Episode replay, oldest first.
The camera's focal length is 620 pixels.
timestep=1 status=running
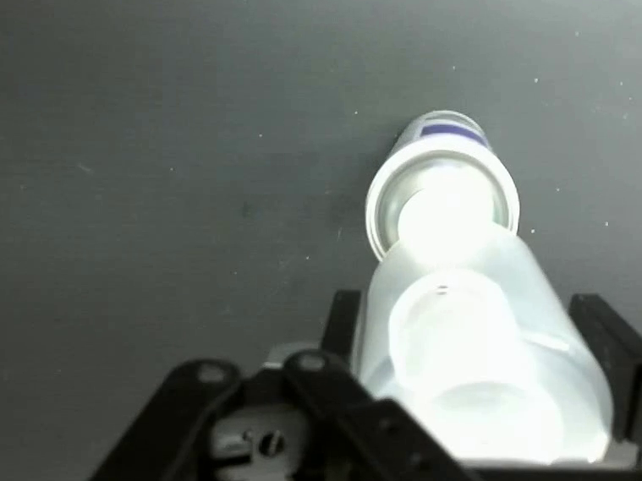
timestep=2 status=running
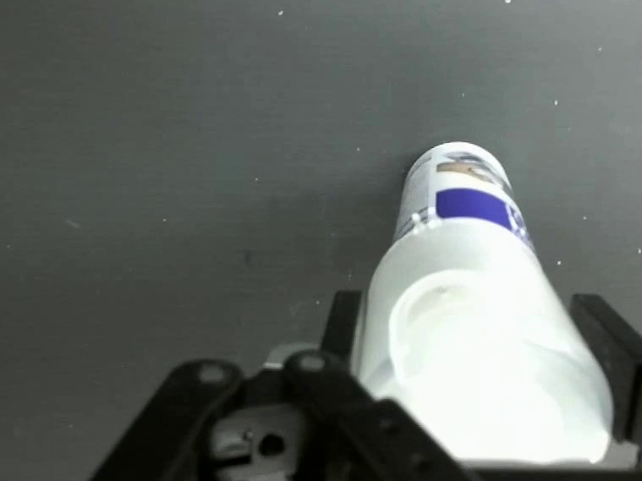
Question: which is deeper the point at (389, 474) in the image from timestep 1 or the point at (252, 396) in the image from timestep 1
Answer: The point at (252, 396) in the image from timestep 1.

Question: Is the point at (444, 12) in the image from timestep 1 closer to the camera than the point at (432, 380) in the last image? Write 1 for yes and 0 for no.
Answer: 0

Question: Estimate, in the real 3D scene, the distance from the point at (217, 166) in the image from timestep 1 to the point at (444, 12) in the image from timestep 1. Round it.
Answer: 7 inches.

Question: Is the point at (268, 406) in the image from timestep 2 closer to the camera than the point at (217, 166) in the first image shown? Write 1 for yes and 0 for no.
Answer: 1

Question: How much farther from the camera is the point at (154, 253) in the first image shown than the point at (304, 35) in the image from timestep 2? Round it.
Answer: 4 inches.

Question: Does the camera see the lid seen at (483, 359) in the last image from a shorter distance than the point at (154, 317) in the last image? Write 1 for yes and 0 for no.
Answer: 1

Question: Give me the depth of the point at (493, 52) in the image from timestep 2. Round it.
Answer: 13 inches.

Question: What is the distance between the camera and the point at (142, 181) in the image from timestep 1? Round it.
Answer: 17 inches.

